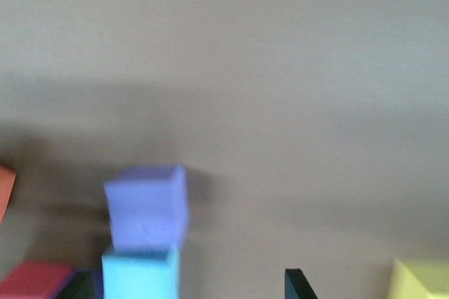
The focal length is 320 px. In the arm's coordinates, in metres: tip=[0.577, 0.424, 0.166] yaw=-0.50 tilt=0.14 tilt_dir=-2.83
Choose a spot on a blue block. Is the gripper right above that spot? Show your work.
Blue block: at (147, 196)
Spot straight below the gripper: (215, 182)
Error right in the picture ≈ -0.053 m
Error up in the picture ≈ 0.004 m
Picture right, in the arm's axes = (cos(yaw), sin(yaw)) = (cos(-0.50), sin(-0.50)) = (0.878, -0.479)
Picture up, in the arm's axes = (-sin(yaw), cos(yaw)) = (0.479, 0.878)
Move = error right × picture right + error up × picture up = -0.053 × (0.878, -0.479) + 0.004 × (0.479, 0.878) = (-0.045, 0.029) m
Goal = tip + move = (0.577, 0.424) + (-0.045, 0.029) = (0.532, 0.453) m
Distance to move = √((-0.045)² + 0.029²) = 0.054 m
Lined up (within 0.02 m)? 0.054 ≥ 0.02, so no
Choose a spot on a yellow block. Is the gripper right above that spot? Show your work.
Yellow block: at (432, 294)
Spot straight below the gripper: (215, 182)
Error right in the picture ≈ 0.198 m
Error up in the picture ≈ -0.090 m
Picture right, in the arm's axes = (cos(yaw), sin(yaw)) = (cos(-0.50), sin(-0.50)) = (0.878, -0.479)
Picture up, in the arm's axes = (-sin(yaw), cos(yaw)) = (0.479, 0.878)
Move = error right × picture right + error up × picture up = 0.198 × (0.878, -0.479) + (-0.090) × (0.479, 0.878) = (0.131, -0.174) m
Goal = tip + move = (0.577, 0.424) + (0.131, -0.174) = (0.708, 0.250) m
Distance to move = √(0.131² + (-0.174)²) = 0.218 m
Lined up (within 0.02 m)? 0.218 ≥ 0.02, so no
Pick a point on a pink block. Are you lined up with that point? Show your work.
Pink block: at (27, 290)
Spot straight below the gripper: (215, 182)
Error right in the picture ≈ -0.176 m
Error up in the picture ≈ -0.093 m
Picture right, in the arm's axes = (cos(yaw), sin(yaw)) = (cos(-0.50), sin(-0.50)) = (0.878, -0.479)
Picture up, in the arm's axes = (-sin(yaw), cos(yaw)) = (0.479, 0.878)
Move = error right × picture right + error up × picture up = -0.176 × (0.878, -0.479) + (-0.093) × (0.479, 0.878) = (-0.199, 0.003) m
Goal = tip + move = (0.577, 0.424) + (-0.199, 0.003) = (0.378, 0.427) m
Distance to move = √((-0.199)² + 0.003²) = 0.199 m
Lined up (within 0.02 m)? 0.199 ≥ 0.02, so no
